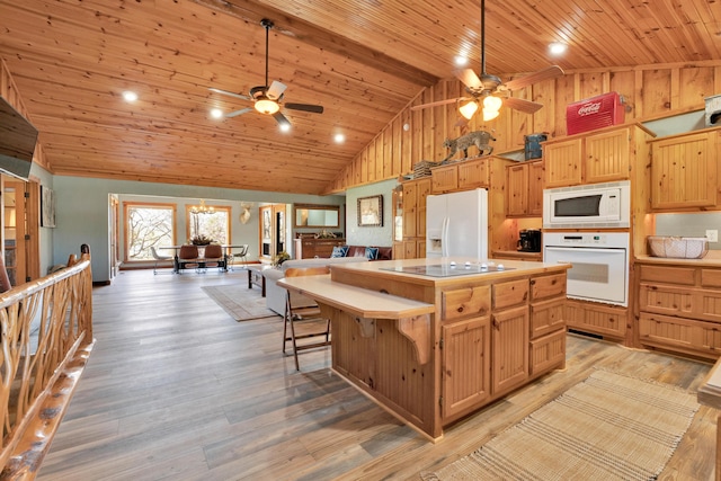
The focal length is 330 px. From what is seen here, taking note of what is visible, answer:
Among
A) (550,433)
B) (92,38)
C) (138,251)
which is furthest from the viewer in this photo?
(138,251)

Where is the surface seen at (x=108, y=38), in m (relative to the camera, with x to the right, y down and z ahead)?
(-3.36, -2.69, 4.45)

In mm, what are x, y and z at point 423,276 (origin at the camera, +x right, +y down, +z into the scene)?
(360, 207, 1923)

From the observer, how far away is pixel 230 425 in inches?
80.7

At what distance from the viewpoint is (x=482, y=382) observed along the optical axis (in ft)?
6.97

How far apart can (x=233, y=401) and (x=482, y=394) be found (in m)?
1.68

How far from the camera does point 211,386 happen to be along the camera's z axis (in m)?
2.56

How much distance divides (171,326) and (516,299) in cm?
400

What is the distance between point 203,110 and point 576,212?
616 cm

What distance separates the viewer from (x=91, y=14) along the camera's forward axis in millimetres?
4078

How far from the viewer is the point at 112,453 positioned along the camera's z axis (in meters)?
1.79

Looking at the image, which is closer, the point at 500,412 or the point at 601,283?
the point at 500,412

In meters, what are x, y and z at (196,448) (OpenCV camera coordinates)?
(-0.90, 1.14, 1.83)

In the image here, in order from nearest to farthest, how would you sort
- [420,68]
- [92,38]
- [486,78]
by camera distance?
[486,78] → [92,38] → [420,68]

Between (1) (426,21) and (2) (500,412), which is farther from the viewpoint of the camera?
(1) (426,21)

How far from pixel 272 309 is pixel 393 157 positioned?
4488 mm

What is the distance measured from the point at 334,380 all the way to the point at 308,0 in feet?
13.0

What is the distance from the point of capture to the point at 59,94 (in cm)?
525

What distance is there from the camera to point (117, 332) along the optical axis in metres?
3.91

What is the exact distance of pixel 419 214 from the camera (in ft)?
19.6

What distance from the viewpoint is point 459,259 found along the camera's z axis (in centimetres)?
312

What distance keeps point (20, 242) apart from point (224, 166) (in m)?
3.86

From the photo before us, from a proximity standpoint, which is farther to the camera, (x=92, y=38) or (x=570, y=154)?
(x=92, y=38)
